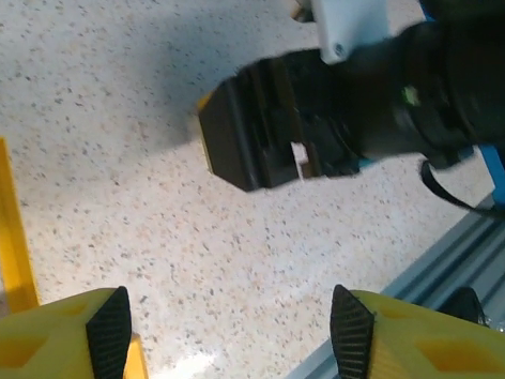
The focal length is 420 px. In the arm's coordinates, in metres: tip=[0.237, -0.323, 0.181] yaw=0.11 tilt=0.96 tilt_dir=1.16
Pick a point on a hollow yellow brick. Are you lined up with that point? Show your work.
Hollow yellow brick: at (2, 212)
Where the gripper would land if it went straight down: (57, 300)
Error right in the picture ≈ -0.033 m
Error up in the picture ≈ 0.044 m
Picture right, in the arm's axes = (cos(yaw), sin(yaw)) = (cos(0.11), sin(0.11)) = (0.994, 0.110)
Picture up, in the arm's axes = (-sin(yaw), cos(yaw)) = (-0.110, 0.994)
Move = error right × picture right + error up × picture up = -0.033 × (0.994, 0.110) + 0.044 × (-0.110, 0.994) = (-0.038, 0.040) m
Goal = tip + move = (0.237, -0.323) + (-0.038, 0.040) = (0.199, -0.283) m
Distance to move = √((-0.038)² + 0.040²) = 0.055 m
Lined up (within 0.02 m)? 0.055 ≥ 0.02, so no
